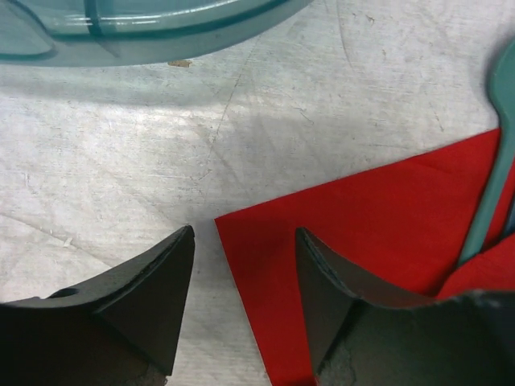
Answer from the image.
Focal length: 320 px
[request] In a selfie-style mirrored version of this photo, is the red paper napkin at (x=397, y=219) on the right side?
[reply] no
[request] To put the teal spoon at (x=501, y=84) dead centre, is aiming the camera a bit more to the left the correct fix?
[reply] no
